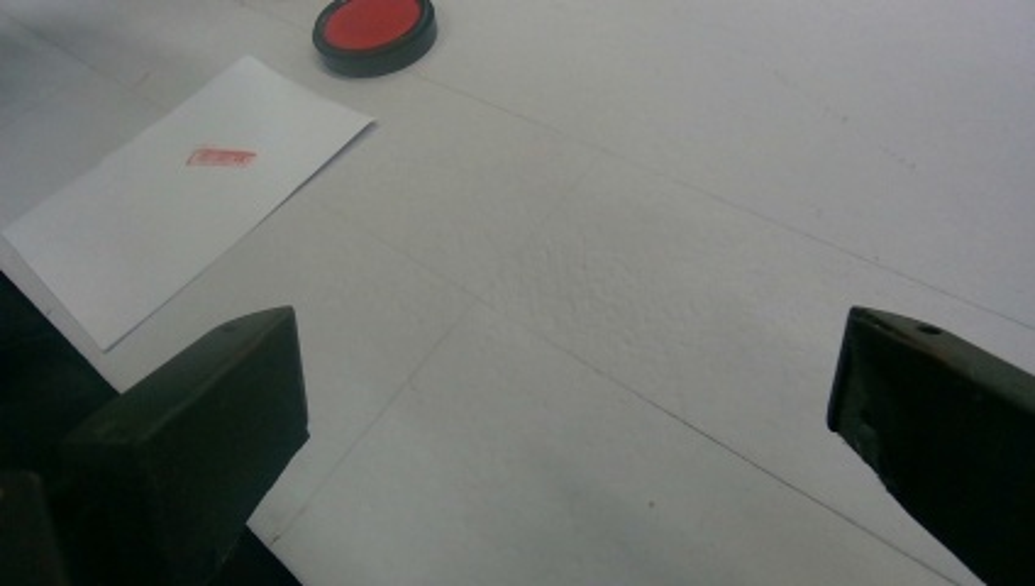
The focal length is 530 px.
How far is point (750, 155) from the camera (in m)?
0.228
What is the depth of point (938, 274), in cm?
19.0
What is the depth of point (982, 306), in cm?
18.2
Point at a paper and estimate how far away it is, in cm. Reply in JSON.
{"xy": [181, 194], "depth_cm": 25.4}
